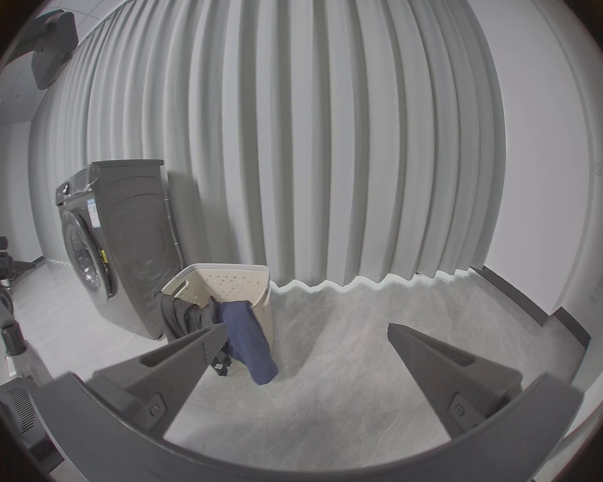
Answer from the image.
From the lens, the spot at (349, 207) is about 88.7 cm away.
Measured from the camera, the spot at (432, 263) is 101.6 cm away.
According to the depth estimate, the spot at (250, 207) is 91.9 cm from the camera.
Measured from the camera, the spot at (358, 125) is 73.7 cm away.
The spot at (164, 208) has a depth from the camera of 74.9 cm.
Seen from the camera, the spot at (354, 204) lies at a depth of 88.2 cm.
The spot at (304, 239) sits 98.5 cm from the camera.
